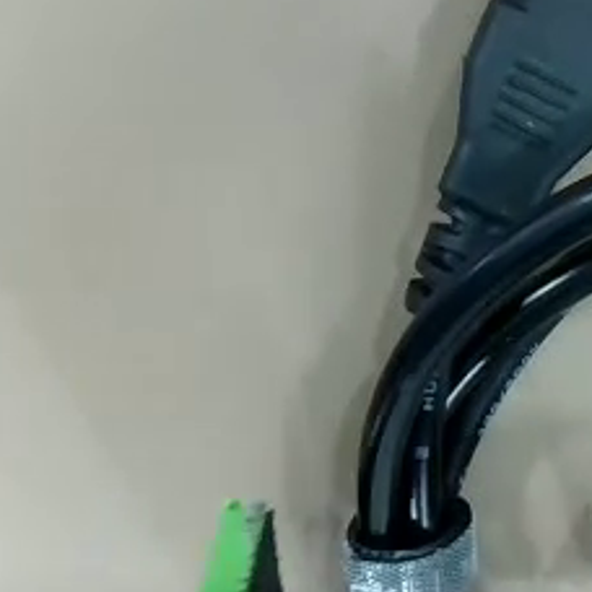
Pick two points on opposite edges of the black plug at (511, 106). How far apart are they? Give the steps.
True size: about 1.9 cm
Endpoints: (464, 83), (591, 147)
Size in pixels = sqrt((591 - 464)^2 + (147 - 83)^2) = 142 px
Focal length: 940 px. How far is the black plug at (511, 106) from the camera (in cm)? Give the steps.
Distance = focal length * true size / size in pixels = 940 * 1.9 / 142 = 12.6 cm
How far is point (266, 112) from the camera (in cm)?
14.0
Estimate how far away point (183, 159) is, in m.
0.143
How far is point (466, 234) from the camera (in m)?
0.129
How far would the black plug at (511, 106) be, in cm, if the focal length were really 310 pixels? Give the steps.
Distance = focal length * true size / size in pixels = 310 * 1.9 / 142 = 4.1 cm
